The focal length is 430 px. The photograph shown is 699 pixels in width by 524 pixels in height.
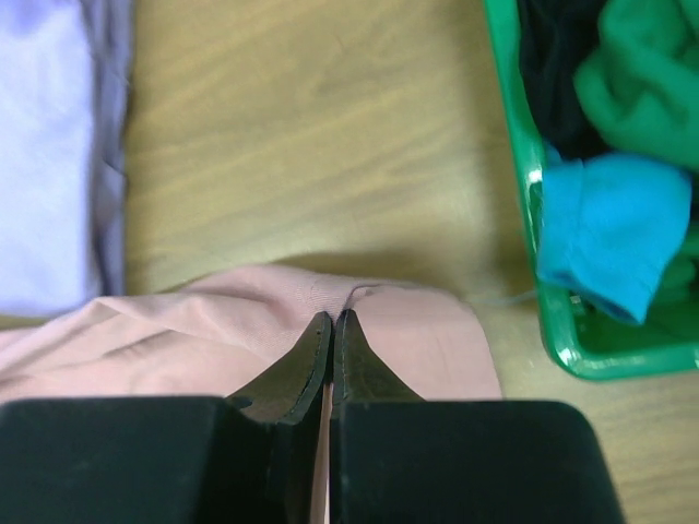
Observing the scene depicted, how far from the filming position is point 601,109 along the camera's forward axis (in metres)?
0.16

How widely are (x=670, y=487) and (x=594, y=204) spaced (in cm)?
18.2

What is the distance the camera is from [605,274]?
0.14m

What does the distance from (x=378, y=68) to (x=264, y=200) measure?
0.10 m

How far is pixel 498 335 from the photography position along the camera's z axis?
0.23 metres

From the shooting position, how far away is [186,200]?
26.5 cm

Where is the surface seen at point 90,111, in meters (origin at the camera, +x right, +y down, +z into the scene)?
(-0.149, -0.087, 0.243)

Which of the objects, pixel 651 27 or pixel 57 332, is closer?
pixel 651 27

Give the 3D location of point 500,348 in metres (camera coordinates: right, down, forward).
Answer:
(0.082, 0.046, 0.235)

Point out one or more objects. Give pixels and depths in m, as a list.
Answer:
- pink fabric (218, 328): 0.246 m
- lavender cloth (44, 153): 0.252 m

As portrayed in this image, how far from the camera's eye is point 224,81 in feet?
0.84

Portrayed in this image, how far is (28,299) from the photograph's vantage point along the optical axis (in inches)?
10.23

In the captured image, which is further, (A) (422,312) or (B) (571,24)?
(A) (422,312)

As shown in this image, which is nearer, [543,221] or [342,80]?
[543,221]

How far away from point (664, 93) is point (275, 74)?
191 mm

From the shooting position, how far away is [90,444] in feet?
0.10

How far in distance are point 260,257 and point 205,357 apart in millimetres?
70

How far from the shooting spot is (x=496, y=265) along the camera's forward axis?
0.23m
